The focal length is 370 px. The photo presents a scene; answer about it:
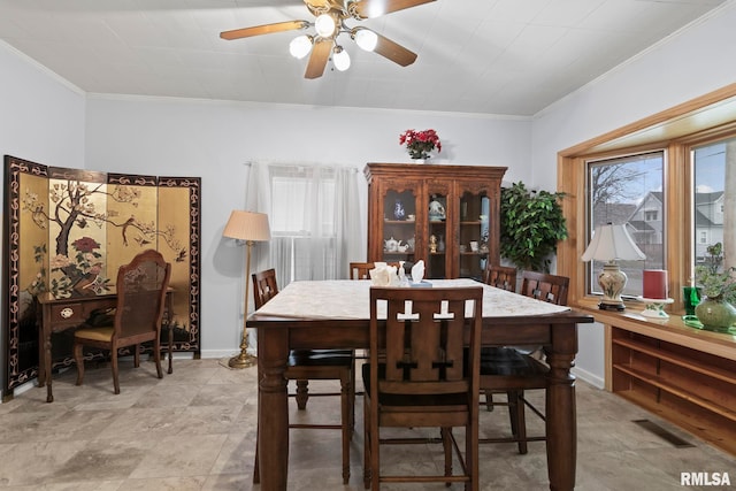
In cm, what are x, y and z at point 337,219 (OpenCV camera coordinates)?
(-31, -27, 376)

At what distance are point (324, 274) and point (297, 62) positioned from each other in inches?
76.0

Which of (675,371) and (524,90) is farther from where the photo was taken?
(524,90)

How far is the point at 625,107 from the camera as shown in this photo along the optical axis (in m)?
2.83

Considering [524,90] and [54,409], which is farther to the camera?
[524,90]

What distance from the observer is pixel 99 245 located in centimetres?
330

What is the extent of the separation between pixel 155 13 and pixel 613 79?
3.34 metres

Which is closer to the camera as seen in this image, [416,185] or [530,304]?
[530,304]

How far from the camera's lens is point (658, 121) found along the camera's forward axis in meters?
2.53

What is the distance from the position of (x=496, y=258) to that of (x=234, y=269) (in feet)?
8.65

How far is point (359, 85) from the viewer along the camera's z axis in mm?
3297

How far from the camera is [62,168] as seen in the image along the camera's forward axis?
3.09m

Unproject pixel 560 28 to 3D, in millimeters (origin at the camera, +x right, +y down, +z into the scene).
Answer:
(1244, -1404, 2371)

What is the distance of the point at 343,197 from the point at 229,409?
217 centimetres

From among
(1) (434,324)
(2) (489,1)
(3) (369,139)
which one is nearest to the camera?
(1) (434,324)

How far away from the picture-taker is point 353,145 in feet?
12.6

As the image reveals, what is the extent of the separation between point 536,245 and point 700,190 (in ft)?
4.10

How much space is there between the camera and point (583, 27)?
7.72 ft

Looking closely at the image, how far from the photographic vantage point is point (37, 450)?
206 centimetres

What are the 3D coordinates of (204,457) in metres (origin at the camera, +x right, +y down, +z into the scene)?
(-0.89, 1.15, 1.99)

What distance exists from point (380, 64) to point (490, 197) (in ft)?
5.34

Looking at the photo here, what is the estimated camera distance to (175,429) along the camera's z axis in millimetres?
2281

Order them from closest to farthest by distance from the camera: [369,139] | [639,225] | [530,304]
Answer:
[530,304] → [639,225] → [369,139]
